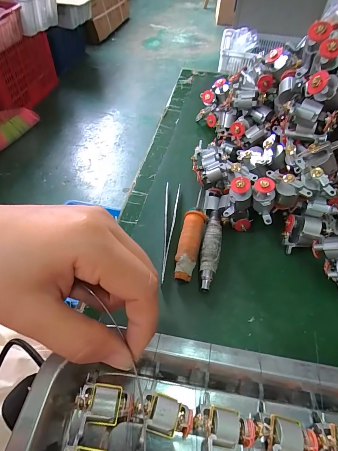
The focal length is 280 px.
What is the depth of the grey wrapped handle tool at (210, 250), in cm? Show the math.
Edges: (217, 211), (203, 291)
Physical span parallel to the image plane ≈ 6.8 cm
Apparent span = √((217 − 203)² + (291 − 211)²) = 81 px
Depth = focal length × physical span ÷ apparent span = 280 × 6.8 ÷ 81 = 23.5 cm
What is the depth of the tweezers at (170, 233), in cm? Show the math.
Edges: (180, 183), (161, 284)
Physical span parallel to the image plane ≈ 9.1 cm
Apparent span = √((180 − 161)² + (284 − 183)²) = 103 px
Depth = focal length × physical span ÷ apparent span = 280 × 9.1 ÷ 103 = 24.7 cm
